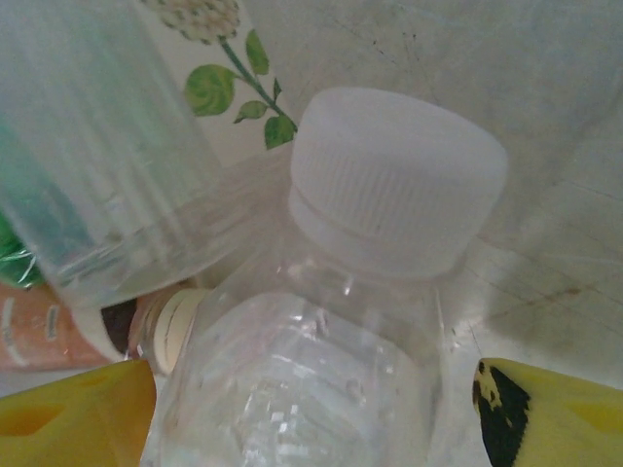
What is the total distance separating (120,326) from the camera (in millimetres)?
130

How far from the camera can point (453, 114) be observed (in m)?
0.081

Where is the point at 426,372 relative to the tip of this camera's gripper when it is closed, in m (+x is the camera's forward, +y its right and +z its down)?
(0.019, 0.034, 0.005)

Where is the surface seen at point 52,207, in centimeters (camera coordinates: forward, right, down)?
(7.6, -5.1, -0.5)

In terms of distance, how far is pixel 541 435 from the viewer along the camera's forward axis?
0.067 m

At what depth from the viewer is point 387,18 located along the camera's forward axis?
81 millimetres

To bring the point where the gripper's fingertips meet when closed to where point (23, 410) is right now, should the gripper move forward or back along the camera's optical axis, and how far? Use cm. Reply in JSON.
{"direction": "back", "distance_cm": 2.3}

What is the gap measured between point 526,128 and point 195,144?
6.5 centimetres

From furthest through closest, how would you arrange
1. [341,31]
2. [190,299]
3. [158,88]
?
[190,299]
[341,31]
[158,88]

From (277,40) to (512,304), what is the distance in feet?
0.289

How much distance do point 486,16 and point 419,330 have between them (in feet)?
0.254

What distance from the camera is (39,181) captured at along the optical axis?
0.075m

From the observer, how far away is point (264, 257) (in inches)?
4.83

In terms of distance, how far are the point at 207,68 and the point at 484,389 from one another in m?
0.090

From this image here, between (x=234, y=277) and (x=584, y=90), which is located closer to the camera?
(x=584, y=90)

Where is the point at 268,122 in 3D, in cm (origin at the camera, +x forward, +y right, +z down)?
(7.4, -0.8, -2.2)

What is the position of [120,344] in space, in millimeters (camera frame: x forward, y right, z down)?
(130, -64, 38)

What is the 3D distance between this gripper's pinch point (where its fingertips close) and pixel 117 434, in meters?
0.043

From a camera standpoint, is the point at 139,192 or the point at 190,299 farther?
the point at 190,299

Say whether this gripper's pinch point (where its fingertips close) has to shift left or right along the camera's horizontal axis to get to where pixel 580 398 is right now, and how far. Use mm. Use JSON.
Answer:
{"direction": "right", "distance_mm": 49}

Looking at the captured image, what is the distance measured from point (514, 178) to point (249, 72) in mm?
60

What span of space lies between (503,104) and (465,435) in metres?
0.101

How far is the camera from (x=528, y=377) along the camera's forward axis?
0.253 ft

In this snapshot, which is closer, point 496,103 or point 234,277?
point 496,103

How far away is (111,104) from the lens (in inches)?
2.47

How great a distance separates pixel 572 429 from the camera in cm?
6.0

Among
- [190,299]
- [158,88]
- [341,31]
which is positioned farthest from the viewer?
[190,299]
